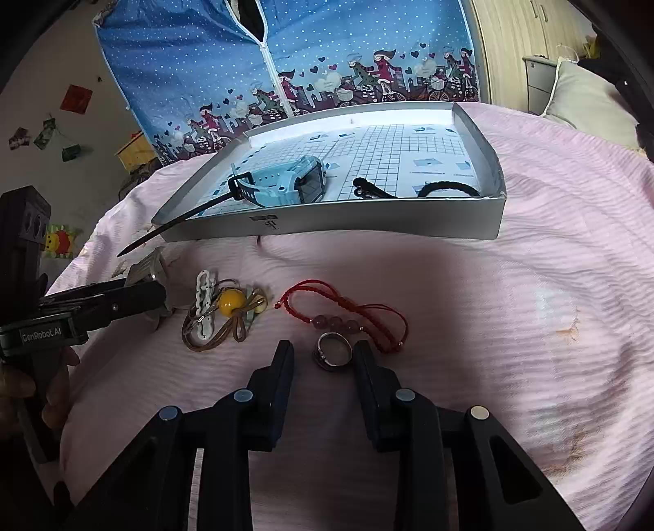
**Taking depth into account, what's the distance between the surface at [300, 468] and the surface at [191, 147]?**
About 126.6 cm

**quick q: the surface at [534, 346] farther from cam than the surface at [433, 254]? (yes/no)**
No

**Checking: how far is the surface at [300, 468] from my camera right now?**
About 8.4 cm

**What distance separates the surface at [191, 147] from the camera?**
About 93.2 cm

**Let me know the depth of the surface at [222, 250].**
About 21.1 cm

**Is the surface at [190, 378] less than 29 cm out from the lens? (yes/no)**
Yes

